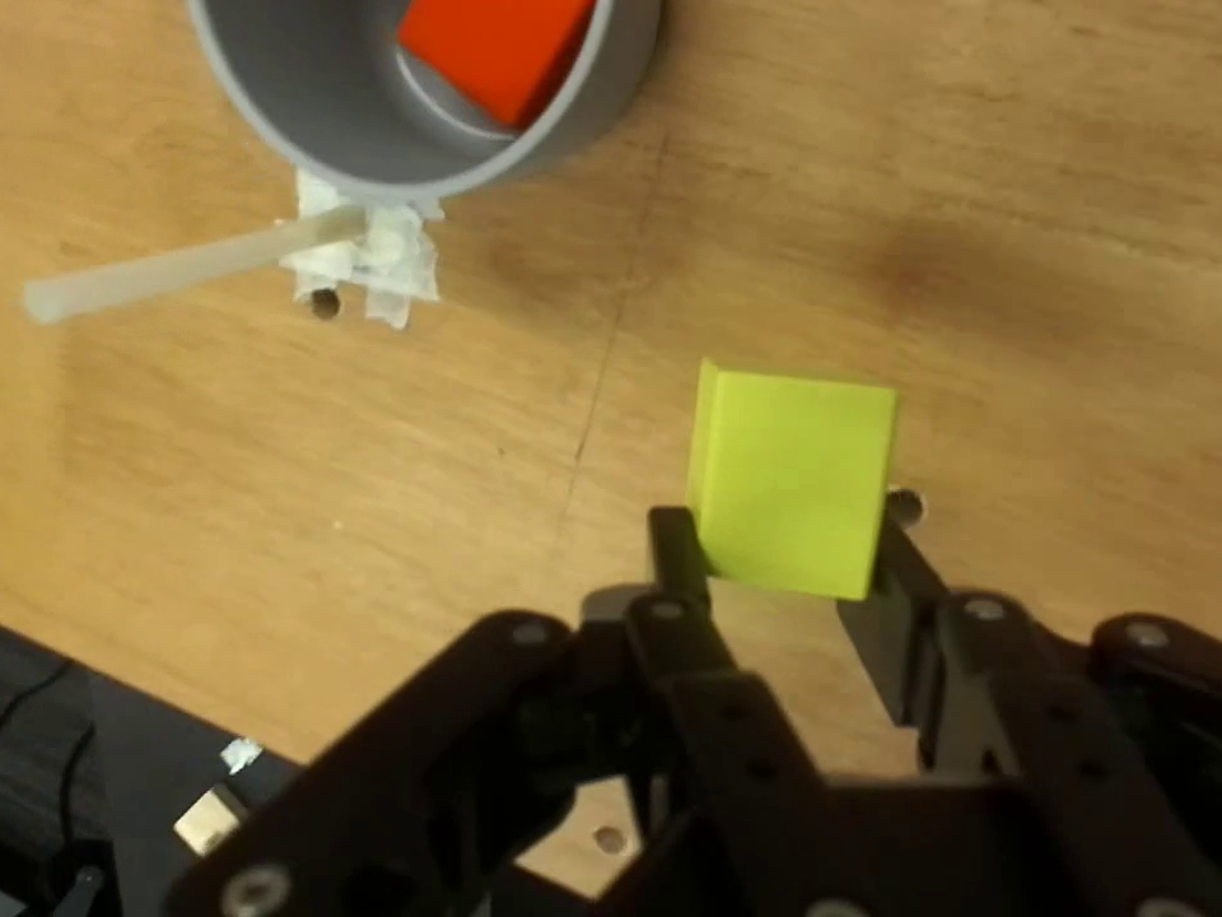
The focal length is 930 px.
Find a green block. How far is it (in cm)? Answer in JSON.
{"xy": [794, 434], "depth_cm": 14.8}
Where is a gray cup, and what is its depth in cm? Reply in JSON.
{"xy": [348, 106], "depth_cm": 20.6}
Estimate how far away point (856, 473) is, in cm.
14.8
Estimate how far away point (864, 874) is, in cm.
7.5
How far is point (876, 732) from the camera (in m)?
0.242
